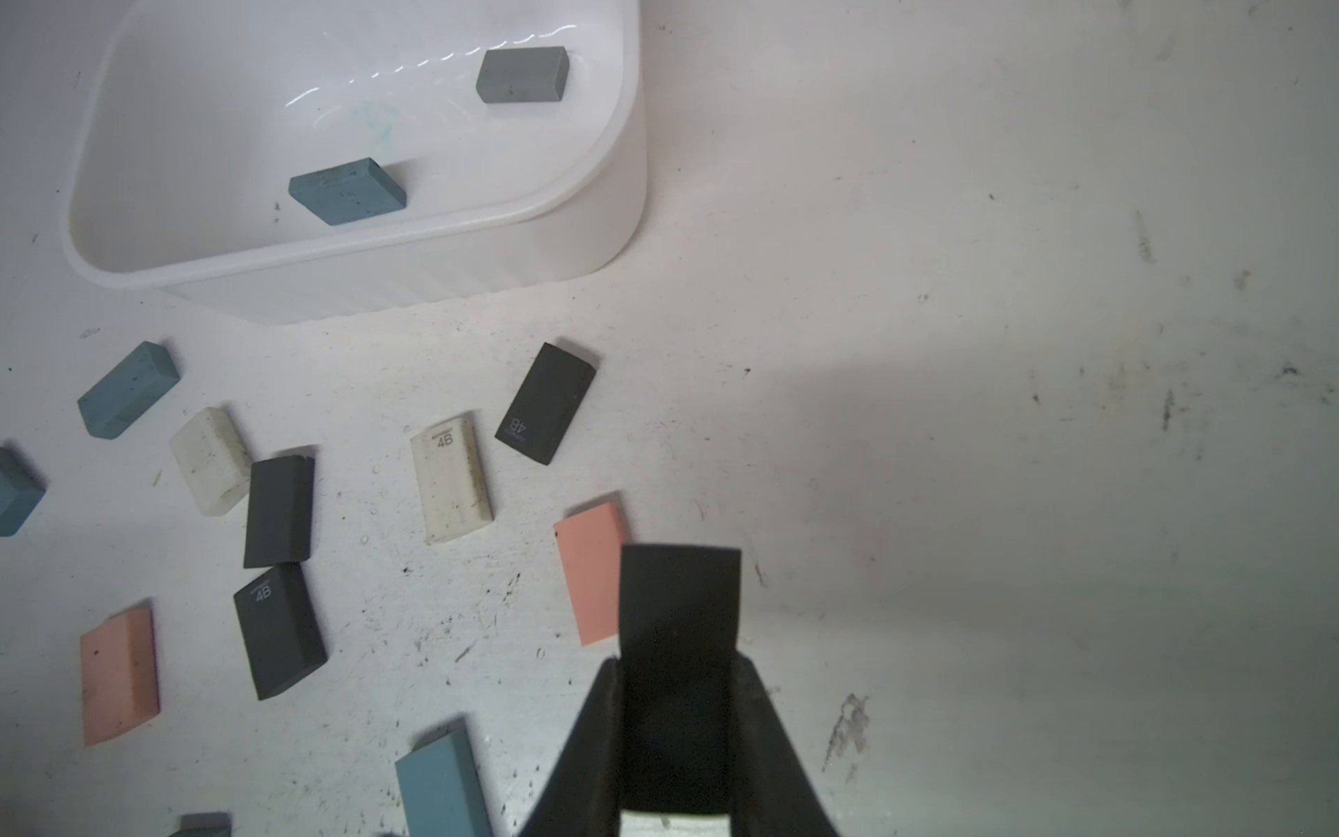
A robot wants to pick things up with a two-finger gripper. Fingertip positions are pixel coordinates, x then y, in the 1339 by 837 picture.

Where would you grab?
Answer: [[468, 137], [571, 27]]

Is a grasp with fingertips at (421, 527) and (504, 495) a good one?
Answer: Yes

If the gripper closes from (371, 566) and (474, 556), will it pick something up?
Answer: No

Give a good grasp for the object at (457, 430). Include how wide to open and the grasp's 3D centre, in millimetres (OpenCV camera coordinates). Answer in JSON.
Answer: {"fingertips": [[440, 412], [486, 548]], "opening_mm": 63, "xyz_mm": [-92, 26, 207]}

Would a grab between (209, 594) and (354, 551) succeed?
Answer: Yes

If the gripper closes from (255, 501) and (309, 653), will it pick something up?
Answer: No

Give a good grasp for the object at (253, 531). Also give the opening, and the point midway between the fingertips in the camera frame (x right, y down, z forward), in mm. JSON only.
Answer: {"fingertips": [[232, 587], [330, 555]], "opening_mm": 50, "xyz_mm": [-175, 66, 211]}

